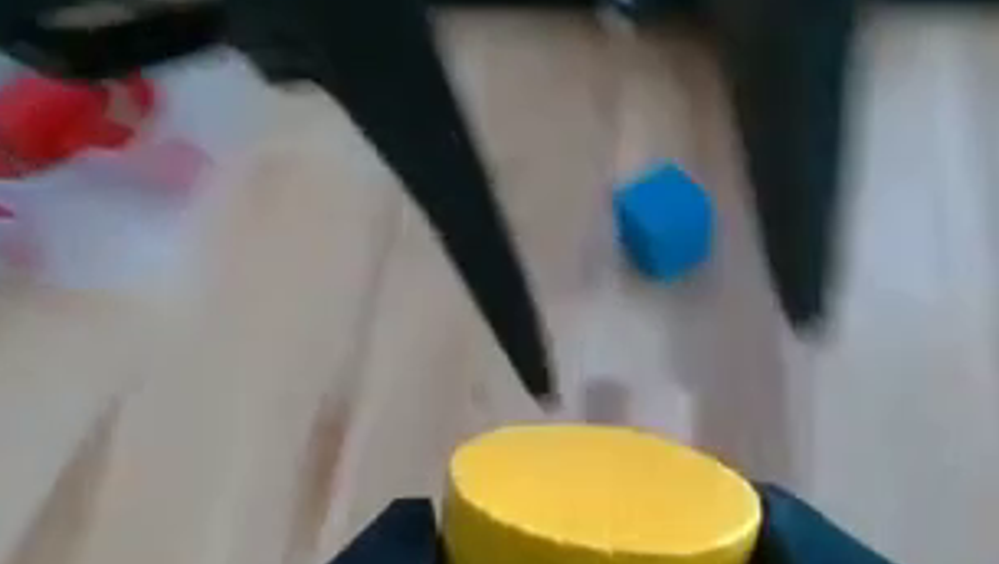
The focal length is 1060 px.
### How wide is the blue block at (663, 204), for grasping purposes? Measure in centimetres. Leave out the unit.
4

### Estimate the distance from the camera to the blue block at (663, 204). Measure in centimetres. Leave out the unit.
42

